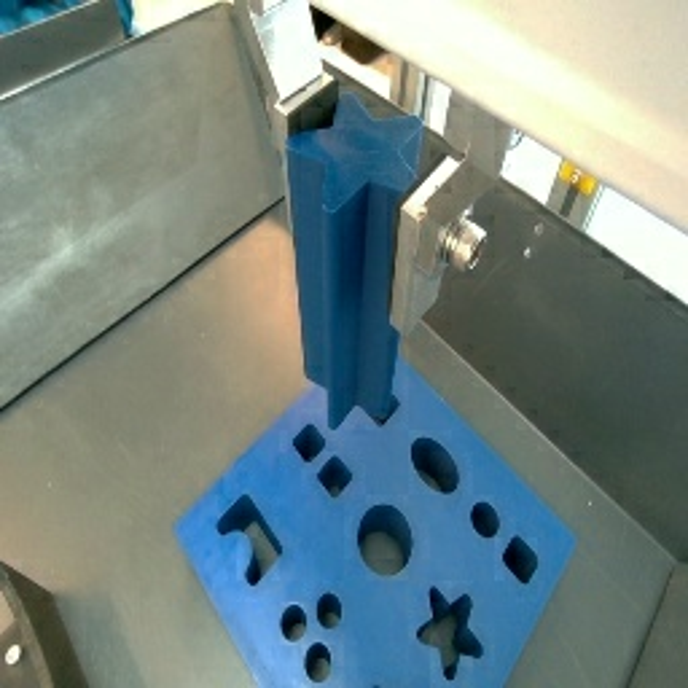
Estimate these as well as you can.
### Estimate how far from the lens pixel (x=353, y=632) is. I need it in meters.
About 0.30 m.

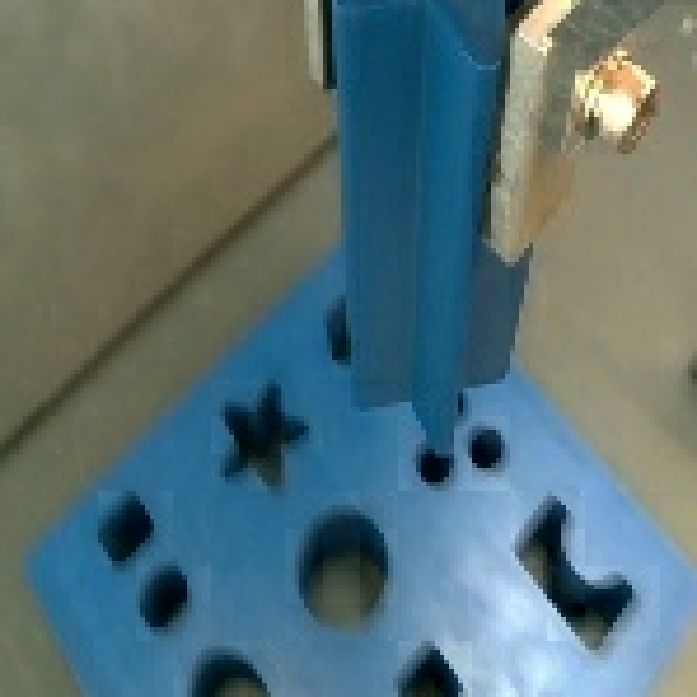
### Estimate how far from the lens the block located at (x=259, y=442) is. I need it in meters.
About 0.40 m.

